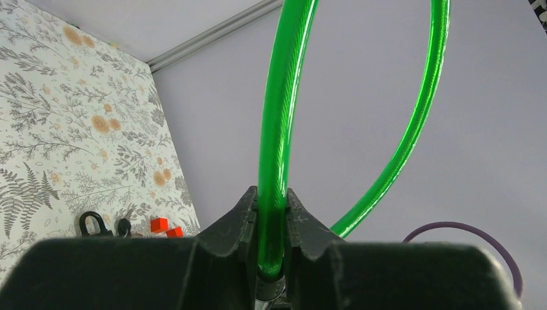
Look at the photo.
please estimate depth for the spot at pixel (89,82)
Measure in millimetres. -> Depth: 577 mm.
Check whether the distance from the camera to the spot at pixel (165,121) exceeds 500 mm. Answer yes or no. -> Yes.
What depth does the camera see the spot at pixel (58,185) at? Measure in millimetres. -> About 435 mm from the camera.
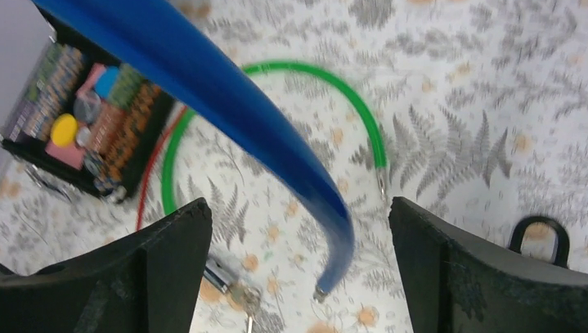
please estimate depth for the spot at pixel (204,231)
Measure in millimetres. -> Depth: 139 mm.
Check whether the distance from the camera to the spot at pixel (409,163) exceeds 700 mm. Answer yes or no. -> No.
What depth does the camera see the spot at pixel (482,317) at? Measure in millimetres. -> About 73 mm from the camera.
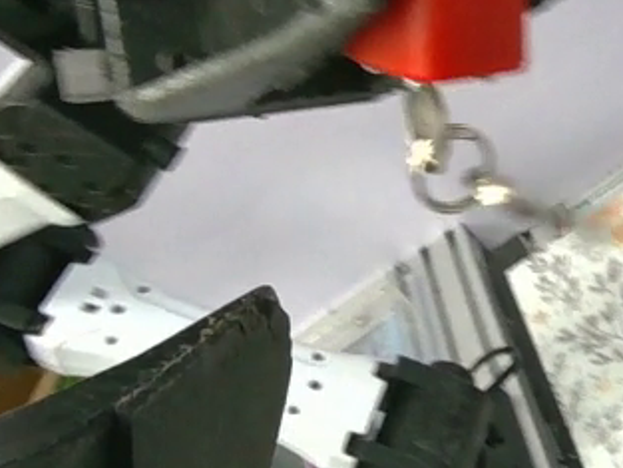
please estimate depth for the spot at pixel (285,263)
Measure in millimetres. -> Depth: 842 mm.
Check whether the distance from the camera to the spot at pixel (327,345) exceeds 2000 mm. Answer yes or no. -> No.
What depth does the camera see the spot at pixel (518,339) at? Measure in millimetres. -> About 694 mm from the camera.
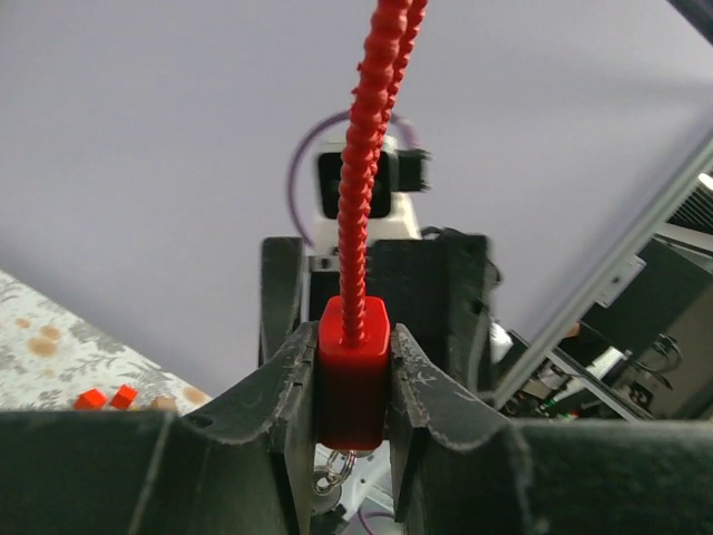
please estimate depth for the spot at pixel (468,44)
Measure in millimetres. -> Depth: 723 mm.
Check whether the distance from the camera to the spot at pixel (622,244) exceeds 400 mm. Answer yes or no. -> Yes.
What depth does the camera see the spot at pixel (211,195) at? Measure in millimetres. -> About 782 mm from the camera.
